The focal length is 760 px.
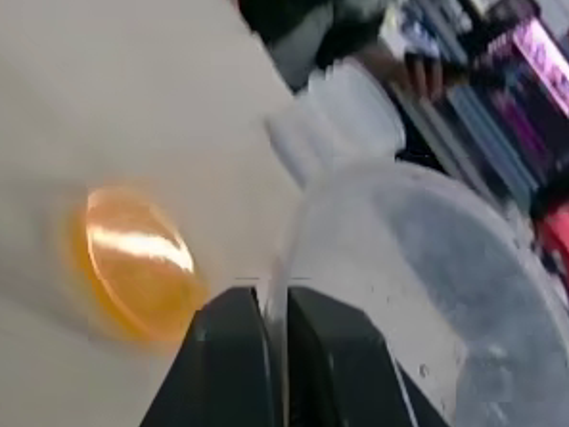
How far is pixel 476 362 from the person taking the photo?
0.161m

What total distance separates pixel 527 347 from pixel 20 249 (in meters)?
0.218

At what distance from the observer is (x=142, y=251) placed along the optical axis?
1.205ft

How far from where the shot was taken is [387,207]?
0.495ft

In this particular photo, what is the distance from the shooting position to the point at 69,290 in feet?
1.049

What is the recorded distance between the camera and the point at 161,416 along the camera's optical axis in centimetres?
7.0

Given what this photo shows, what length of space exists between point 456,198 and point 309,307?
82 millimetres

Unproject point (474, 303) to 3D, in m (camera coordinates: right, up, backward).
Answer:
(0.039, -0.019, -0.162)

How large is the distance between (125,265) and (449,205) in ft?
0.739

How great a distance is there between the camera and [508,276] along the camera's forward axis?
0.163m

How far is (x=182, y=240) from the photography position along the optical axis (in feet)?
1.304

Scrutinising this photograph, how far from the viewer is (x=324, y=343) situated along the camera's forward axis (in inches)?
3.06

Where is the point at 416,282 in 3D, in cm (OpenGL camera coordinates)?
(2.6, -1.4, -15.7)

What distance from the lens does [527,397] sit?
15.9 cm

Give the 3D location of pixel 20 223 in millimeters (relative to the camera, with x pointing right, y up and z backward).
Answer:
(-114, -4, -316)

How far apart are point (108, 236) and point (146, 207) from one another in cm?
3.8

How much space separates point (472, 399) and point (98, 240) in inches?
9.03
